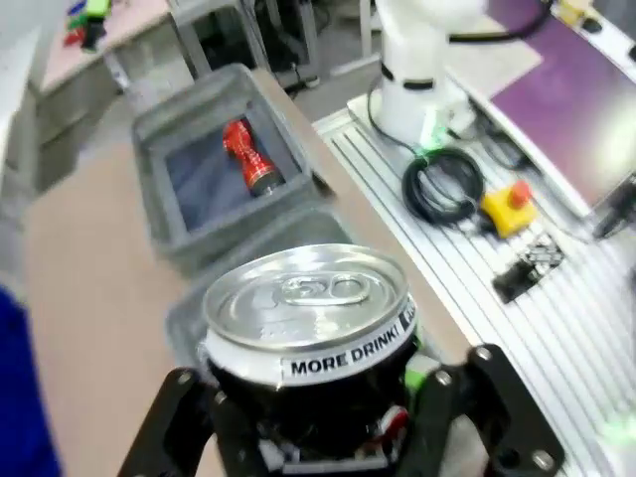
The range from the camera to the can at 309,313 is 10.7 centimeters.
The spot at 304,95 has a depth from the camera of 180.3 centimeters.
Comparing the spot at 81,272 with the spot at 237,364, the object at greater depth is the spot at 81,272.
